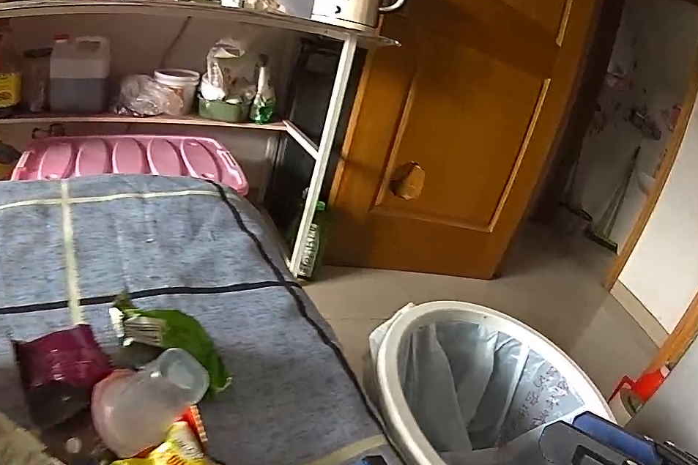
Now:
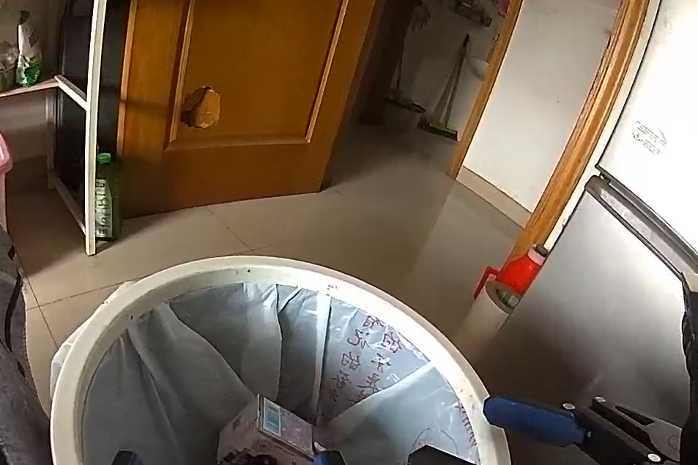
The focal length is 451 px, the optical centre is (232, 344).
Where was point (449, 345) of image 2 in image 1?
[601, 396]
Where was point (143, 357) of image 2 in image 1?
[413, 360]
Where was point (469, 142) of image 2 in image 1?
[627, 257]
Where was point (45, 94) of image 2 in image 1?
[269, 134]
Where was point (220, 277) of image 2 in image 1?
[467, 316]
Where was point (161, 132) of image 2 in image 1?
[370, 194]
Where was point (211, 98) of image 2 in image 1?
[417, 173]
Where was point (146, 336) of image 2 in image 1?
[419, 344]
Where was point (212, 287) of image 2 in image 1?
[461, 322]
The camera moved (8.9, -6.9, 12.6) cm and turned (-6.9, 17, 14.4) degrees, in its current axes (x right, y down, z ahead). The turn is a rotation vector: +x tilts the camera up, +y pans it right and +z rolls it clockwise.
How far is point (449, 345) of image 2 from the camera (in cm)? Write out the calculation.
Match in image 1: (601, 396)
Lens distortion: too large to triangulate
Depth ≈ 26.8 cm
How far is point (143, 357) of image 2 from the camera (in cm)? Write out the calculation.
Match in image 1: (413, 360)
Lens distortion: too large to triangulate
Depth ≈ 26.8 cm
